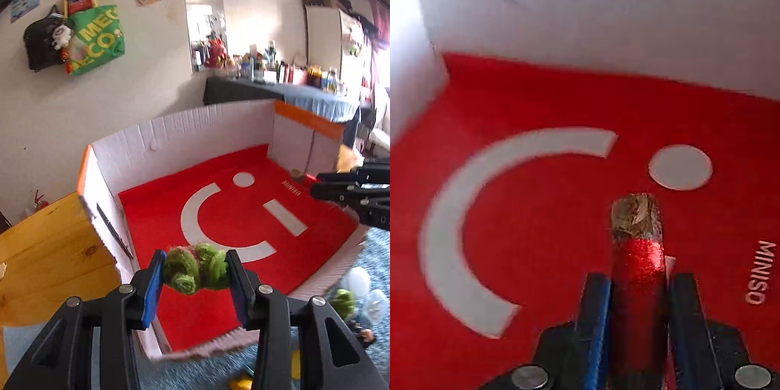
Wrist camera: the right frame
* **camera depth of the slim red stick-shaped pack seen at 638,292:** 12 cm
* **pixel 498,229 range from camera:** 23 cm
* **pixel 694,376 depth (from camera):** 8 cm
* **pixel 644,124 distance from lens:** 26 cm
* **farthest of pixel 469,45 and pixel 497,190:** Pixel 469,45
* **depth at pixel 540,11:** 25 cm
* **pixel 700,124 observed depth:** 25 cm
